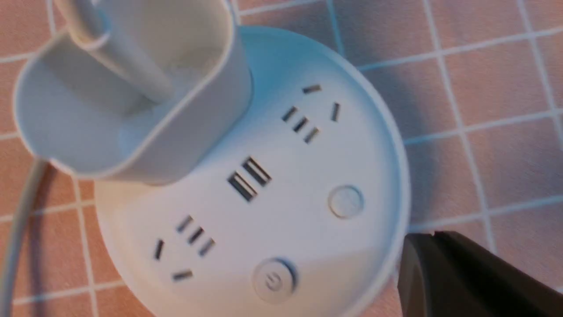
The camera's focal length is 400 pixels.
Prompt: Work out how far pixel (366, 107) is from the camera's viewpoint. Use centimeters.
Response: About 15.9 cm.

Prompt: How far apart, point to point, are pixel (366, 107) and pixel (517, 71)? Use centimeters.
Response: About 7.5 cm.

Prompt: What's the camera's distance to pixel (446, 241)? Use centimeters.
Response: About 10.9 cm.

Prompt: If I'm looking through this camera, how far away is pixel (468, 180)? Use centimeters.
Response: About 17.3 cm.

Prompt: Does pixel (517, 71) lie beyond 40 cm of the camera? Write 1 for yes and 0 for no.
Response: 0

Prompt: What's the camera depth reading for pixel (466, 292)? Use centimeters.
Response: About 8.9 cm.

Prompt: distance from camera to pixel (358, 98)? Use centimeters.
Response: About 16.0 cm.

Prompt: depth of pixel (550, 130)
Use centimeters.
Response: About 17.4 cm.

